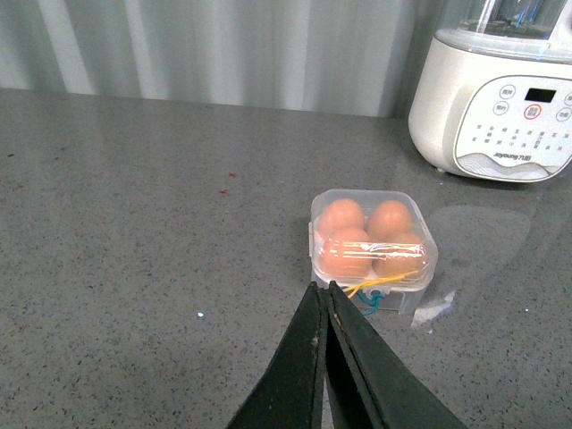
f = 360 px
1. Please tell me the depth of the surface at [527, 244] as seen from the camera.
15.4 in.
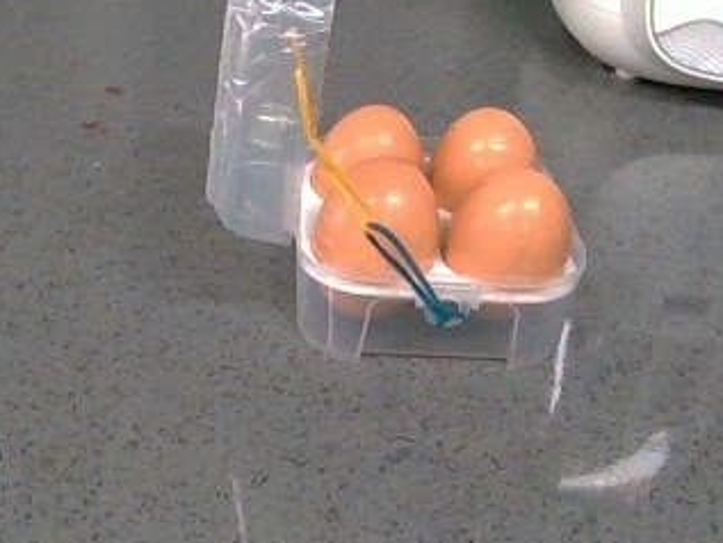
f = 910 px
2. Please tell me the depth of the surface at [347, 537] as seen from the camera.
10.0 in.
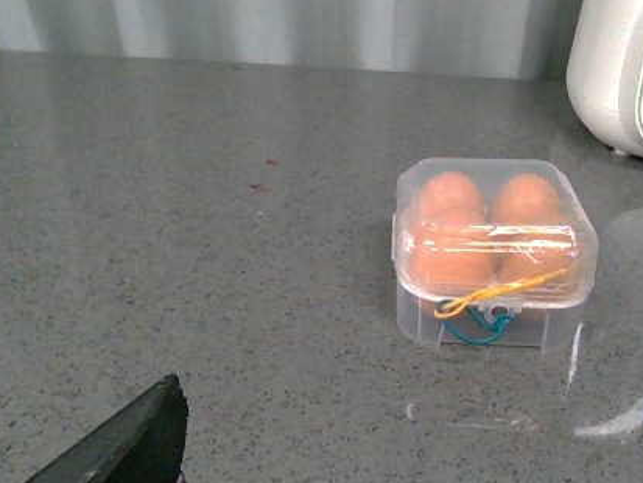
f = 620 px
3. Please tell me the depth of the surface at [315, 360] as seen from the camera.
11.9 in.
